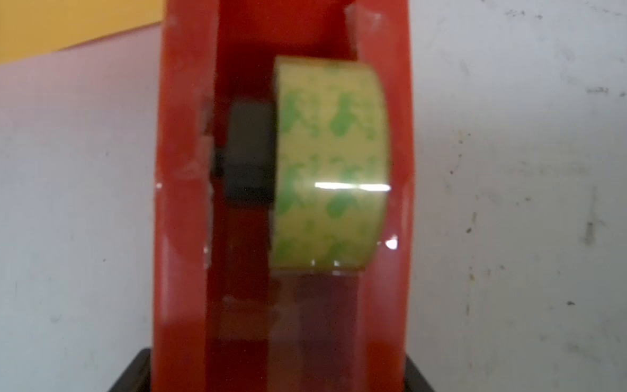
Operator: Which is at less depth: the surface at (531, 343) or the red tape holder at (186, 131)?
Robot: the red tape holder at (186, 131)
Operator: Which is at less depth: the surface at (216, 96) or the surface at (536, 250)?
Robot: the surface at (216, 96)
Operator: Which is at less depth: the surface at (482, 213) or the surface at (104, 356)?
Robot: the surface at (104, 356)
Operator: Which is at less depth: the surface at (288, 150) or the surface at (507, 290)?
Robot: the surface at (288, 150)
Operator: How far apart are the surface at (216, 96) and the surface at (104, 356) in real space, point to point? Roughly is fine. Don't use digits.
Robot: nine centimetres
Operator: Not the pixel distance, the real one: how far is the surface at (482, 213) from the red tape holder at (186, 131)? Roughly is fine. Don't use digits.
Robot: twelve centimetres
